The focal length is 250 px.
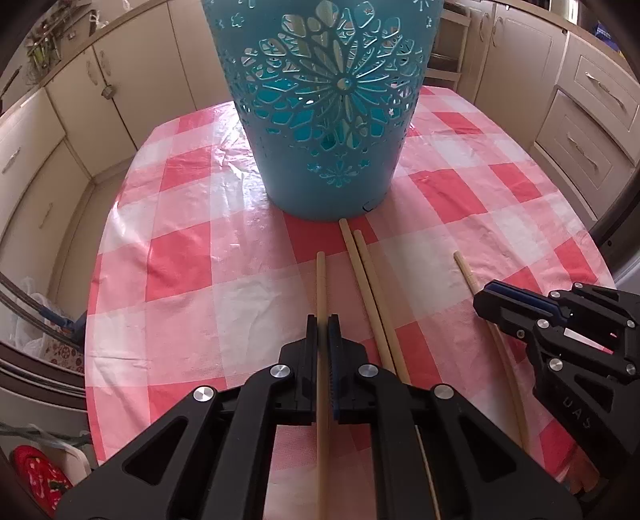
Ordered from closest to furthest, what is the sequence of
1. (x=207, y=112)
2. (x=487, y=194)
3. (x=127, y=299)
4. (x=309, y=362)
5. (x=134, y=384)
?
(x=309, y=362) < (x=134, y=384) < (x=127, y=299) < (x=487, y=194) < (x=207, y=112)

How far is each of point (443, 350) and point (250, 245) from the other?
0.440 ft

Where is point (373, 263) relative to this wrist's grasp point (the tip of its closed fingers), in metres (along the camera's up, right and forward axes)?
(0.033, 0.033, 0.017)

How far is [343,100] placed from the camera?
85 mm

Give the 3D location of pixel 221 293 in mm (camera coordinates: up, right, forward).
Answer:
(-20, -58, 140)

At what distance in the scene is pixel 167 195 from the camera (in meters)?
0.187

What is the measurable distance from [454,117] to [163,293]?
0.372 m

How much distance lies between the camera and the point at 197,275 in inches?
5.77

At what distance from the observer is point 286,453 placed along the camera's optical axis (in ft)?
0.305

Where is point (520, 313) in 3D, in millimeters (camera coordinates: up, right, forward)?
(-27, 105, 93)

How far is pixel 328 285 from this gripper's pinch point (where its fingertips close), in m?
0.023

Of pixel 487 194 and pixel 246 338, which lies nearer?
pixel 246 338

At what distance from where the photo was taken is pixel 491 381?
4.07 inches

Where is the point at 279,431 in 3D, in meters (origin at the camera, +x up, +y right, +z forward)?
(-0.085, -0.019, 0.099)

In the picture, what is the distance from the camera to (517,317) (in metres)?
0.093

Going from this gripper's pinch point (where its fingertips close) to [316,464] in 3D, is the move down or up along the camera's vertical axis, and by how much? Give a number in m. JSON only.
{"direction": "down", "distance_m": 0.065}

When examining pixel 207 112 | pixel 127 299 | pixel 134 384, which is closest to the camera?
pixel 134 384

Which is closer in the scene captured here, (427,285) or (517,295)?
(517,295)

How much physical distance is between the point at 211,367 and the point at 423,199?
184 mm

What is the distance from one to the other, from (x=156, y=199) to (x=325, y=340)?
190 millimetres

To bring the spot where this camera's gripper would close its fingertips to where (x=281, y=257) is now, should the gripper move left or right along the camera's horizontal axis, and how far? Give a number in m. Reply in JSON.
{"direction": "left", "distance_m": 0.023}

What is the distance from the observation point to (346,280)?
143 millimetres

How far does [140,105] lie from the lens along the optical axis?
696mm

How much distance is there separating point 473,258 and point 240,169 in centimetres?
20.0

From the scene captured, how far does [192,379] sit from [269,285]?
0.237 ft

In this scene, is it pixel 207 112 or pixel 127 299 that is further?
pixel 207 112

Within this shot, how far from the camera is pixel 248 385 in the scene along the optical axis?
0.229 ft
